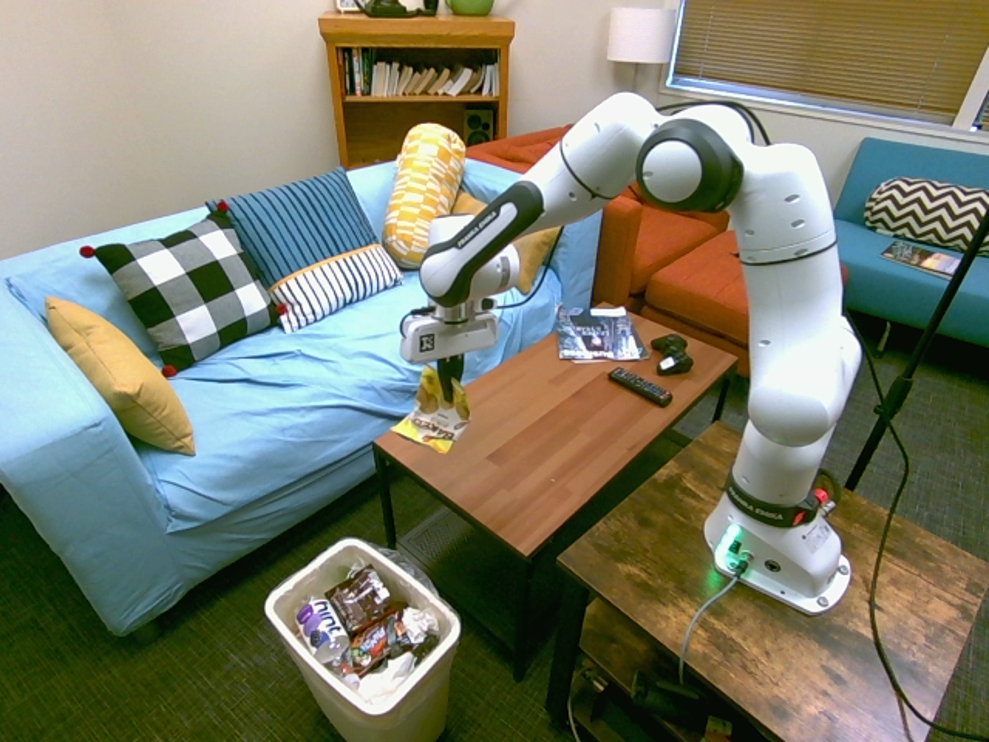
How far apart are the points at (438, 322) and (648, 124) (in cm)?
48.8
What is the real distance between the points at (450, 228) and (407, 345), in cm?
21.4
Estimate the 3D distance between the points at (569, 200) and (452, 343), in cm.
38.3
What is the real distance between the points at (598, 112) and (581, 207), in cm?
12.5
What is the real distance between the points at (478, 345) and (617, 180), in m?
0.450
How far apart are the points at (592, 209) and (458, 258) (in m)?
0.207
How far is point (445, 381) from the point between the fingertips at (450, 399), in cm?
4.7
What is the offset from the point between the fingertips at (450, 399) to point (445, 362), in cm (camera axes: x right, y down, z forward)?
-0.5, -7.1, -4.9
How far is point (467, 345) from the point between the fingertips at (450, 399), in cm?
11.5
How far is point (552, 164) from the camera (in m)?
0.832
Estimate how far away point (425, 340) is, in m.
1.082
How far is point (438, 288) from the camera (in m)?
0.937
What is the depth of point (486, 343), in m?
1.171
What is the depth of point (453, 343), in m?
1.122
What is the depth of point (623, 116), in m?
0.760
